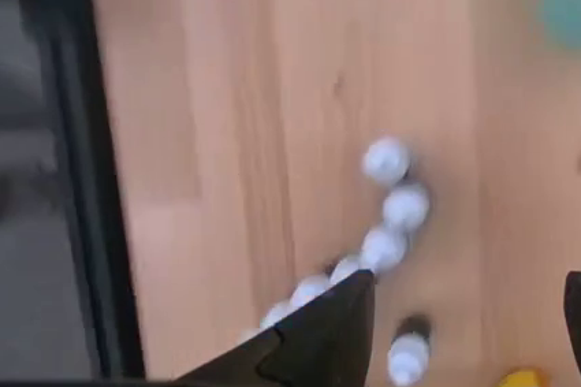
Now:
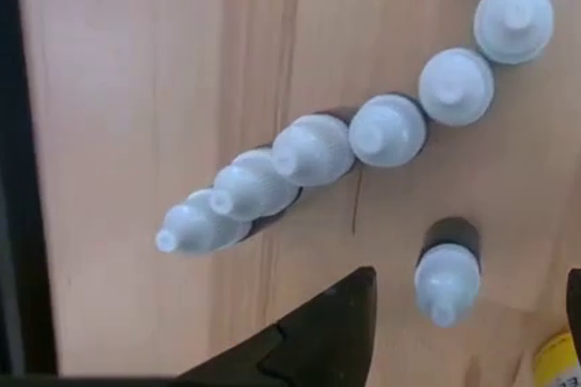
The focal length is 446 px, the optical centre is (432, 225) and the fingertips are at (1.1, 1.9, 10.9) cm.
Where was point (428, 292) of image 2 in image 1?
[395, 369]
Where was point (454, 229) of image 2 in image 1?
[412, 323]
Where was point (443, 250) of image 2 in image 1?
[403, 338]
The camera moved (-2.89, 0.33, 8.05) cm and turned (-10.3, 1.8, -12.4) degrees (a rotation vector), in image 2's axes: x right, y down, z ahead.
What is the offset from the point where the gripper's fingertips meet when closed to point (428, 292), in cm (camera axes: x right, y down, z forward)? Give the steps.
In image 1: (395, 369)
Lens distortion: small
With the camera's turn undone = (395, 369) rotated by (10.3, -1.8, 12.4) degrees = (362, 273)
Shift in x = 362 - 428 = -66 px
Pixels from centre = 362 - 432 = -70 px
Depth = (focal length × move right - pixels from centre × move ahead) / shift = (446 × (-2.89) - (-70) × 8.05) / (-66) = (-1288.94 - (-563.5)) / (-66) = -725.44 / (-66) = 11.0 cm
Right of the camera = (x - centre x) × depth / focal length = (428 - 432) × 11.0 / 446 = -0.1 cm
Down from the camera = (y - centre y) × depth / focal length = (292 - 225) × 11.0 / 446 = 1.7 cm
From the fingertips = (right, down, depth) - fingertips = (-0.1, 1.7, 11.0) - (1.1, 1.9, 10.9) = (-1.2, -0.2, 0.1) cm
Is that point where the fingertips would close? yes
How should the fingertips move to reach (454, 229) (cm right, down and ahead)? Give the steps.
In image 1: (412, 323)
Lens distortion: small
With the camera's turn undone = (412, 323) rotated by (10.3, -1.8, 12.4) degrees = (387, 234)
Shift in x = 387 - 454 = -67 px
Pixels from centre = 387 - 432 = -45 px
Depth = (focal length × move right - pixels from centre × move ahead) / shift = (446 × (-2.89) - (-45) × 8.05) / (-67) = (-1288.94 - (-362.25)) / (-67) = -926.69 / (-67) = 13.8 cm
Right of the camera = (x - centre x) × depth / focal length = (454 - 432) × 13.8 / 446 = 0.7 cm
Down from the camera = (y - centre y) × depth / focal length = (229 - 225) × 13.8 / 446 = 0.1 cm
From the fingertips = (right, down, depth) - fingertips = (0.7, 0.1, 13.8) - (1.1, 1.9, 10.9) = (-0.4, -1.8, 2.9) cm
Is that point where the fingertips would close? no
